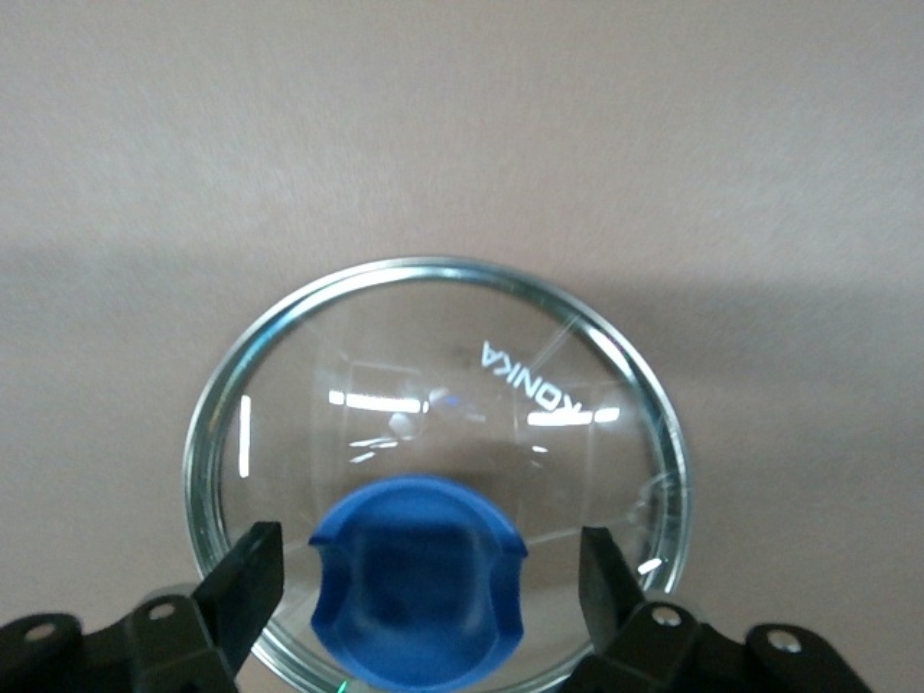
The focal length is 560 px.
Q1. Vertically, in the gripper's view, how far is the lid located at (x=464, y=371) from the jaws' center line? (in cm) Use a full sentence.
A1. In the gripper frame, the lid located at (x=464, y=371)'s up/down displacement from the approach line is 5.3 cm up.

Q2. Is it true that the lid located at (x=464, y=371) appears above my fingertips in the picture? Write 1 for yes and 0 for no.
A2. 1.

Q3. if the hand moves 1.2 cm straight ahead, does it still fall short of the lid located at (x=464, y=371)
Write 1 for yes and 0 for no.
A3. 1

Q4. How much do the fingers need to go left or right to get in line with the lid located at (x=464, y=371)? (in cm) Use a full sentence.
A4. To be in line with the lid located at (x=464, y=371), the fingertips should slide 0.9 cm right.

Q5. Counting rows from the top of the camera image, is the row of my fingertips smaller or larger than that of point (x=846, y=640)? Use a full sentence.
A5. The row number is smaller for the fingertips.

